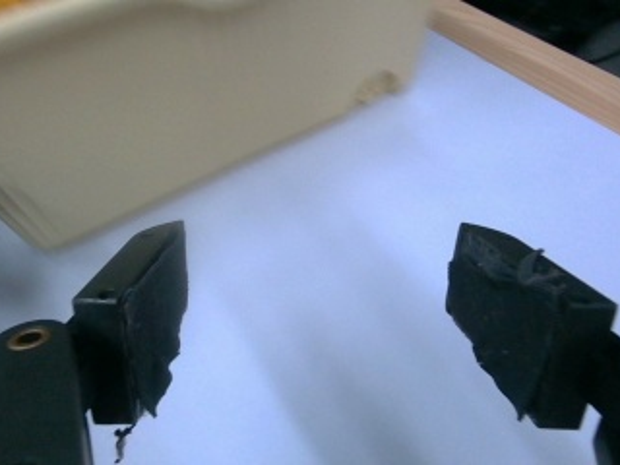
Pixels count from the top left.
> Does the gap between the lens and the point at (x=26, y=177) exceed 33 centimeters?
no
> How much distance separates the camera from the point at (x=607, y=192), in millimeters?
311 millimeters from the camera.
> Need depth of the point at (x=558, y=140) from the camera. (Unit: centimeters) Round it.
The camera is 34 centimeters from the point at (x=558, y=140).
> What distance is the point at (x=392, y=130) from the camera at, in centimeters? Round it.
Its depth is about 35 centimeters.
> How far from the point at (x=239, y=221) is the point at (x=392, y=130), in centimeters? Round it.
Best guess: 15 centimeters.
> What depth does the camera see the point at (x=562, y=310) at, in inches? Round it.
Maybe 3 inches.
